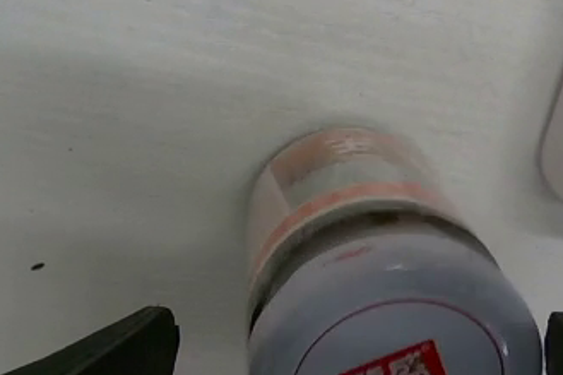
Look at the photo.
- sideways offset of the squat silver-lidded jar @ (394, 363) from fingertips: 0.8 cm to the right
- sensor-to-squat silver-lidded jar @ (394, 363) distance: 12.6 cm
